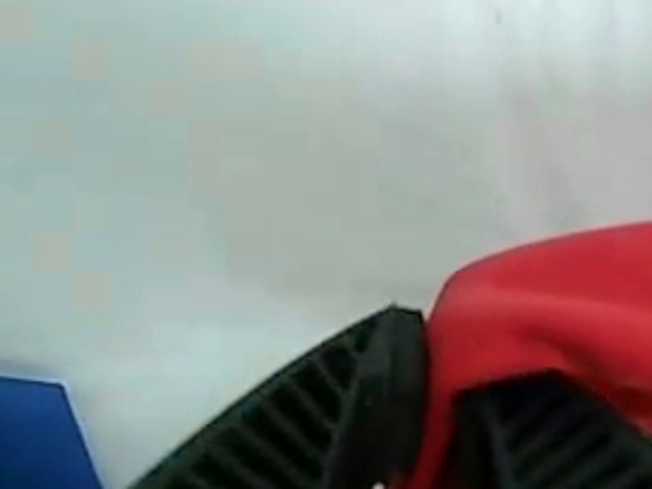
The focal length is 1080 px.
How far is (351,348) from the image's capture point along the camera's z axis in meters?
0.128

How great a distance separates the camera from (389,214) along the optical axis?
6.96 inches

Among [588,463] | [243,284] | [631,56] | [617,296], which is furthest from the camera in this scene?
[243,284]

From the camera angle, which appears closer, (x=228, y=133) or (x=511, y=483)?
(x=511, y=483)

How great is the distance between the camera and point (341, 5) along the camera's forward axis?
171 millimetres

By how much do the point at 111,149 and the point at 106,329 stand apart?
32 millimetres

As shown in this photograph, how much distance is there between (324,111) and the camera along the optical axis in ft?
0.576

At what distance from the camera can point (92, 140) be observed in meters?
0.188

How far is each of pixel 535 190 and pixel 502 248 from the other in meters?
0.011

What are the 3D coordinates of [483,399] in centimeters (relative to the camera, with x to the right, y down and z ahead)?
(1.7, 1.7, 12.0)

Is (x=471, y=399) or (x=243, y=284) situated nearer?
(x=471, y=399)

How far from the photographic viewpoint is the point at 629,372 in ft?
0.414

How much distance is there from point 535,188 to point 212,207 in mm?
54

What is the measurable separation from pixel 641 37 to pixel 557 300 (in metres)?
0.055

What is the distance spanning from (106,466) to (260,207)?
56 mm

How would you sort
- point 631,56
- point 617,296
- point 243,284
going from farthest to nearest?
point 243,284 > point 631,56 > point 617,296

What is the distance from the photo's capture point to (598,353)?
0.412ft

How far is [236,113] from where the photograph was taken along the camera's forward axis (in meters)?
0.180

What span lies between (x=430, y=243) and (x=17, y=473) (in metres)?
0.082

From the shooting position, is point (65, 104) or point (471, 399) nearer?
point (471, 399)

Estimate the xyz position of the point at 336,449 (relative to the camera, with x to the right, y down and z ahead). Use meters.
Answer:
(0.001, 0.020, 0.109)

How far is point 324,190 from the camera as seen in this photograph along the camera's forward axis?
179 mm

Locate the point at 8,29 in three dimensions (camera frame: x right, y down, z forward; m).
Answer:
(-0.052, -0.035, 0.188)
